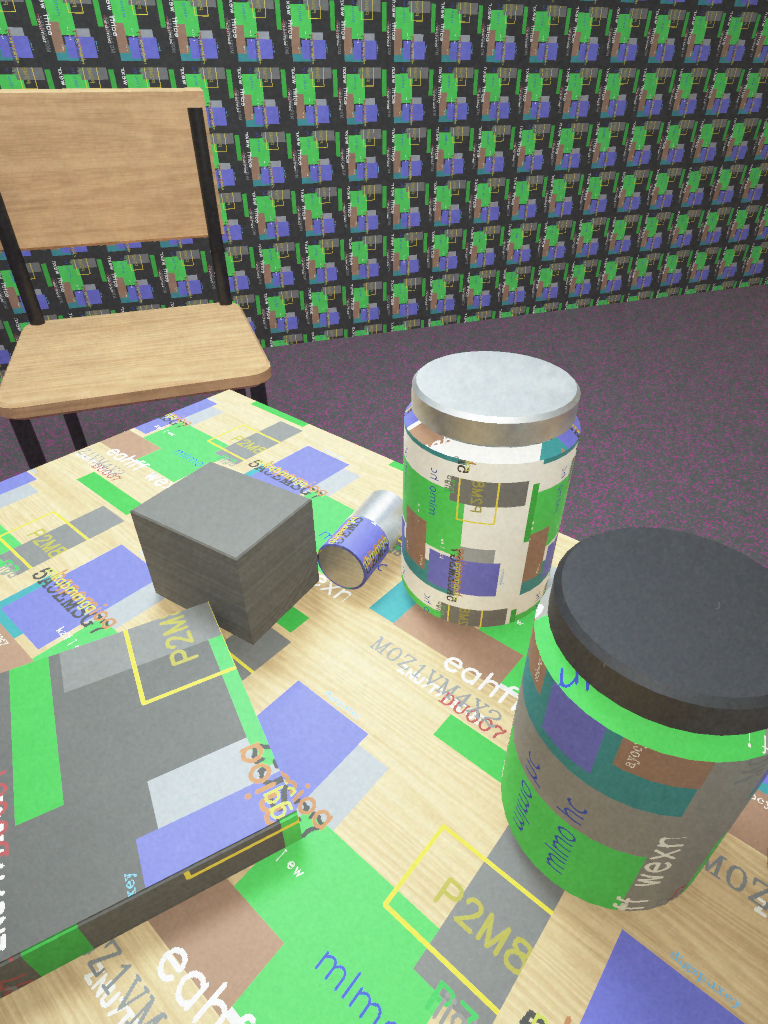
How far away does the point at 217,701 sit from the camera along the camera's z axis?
26.4 cm

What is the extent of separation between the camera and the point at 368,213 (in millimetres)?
2201

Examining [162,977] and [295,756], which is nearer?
[162,977]

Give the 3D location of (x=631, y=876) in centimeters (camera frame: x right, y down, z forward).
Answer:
(8.1, 12.0, 19.4)

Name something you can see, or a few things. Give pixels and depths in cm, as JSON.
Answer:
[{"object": "jar", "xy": [639, 714], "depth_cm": 15.6}, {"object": "battery", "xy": [362, 540], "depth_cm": 33.9}]

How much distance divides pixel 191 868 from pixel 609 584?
174mm

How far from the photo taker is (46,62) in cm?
168.1

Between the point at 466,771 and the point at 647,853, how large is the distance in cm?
8.7

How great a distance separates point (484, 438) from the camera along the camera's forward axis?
10.05 inches

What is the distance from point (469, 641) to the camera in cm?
31.8

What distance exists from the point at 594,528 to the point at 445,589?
1190mm

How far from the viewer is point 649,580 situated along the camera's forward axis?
0.180 meters

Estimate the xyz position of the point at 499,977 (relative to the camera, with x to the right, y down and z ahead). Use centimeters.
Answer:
(3.9, 15.7, 19.9)

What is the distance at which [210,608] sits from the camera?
0.311 metres

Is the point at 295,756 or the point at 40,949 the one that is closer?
the point at 40,949

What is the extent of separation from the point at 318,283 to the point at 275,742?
2.251 metres

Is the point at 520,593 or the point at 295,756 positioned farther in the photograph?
the point at 520,593

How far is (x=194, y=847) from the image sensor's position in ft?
0.703
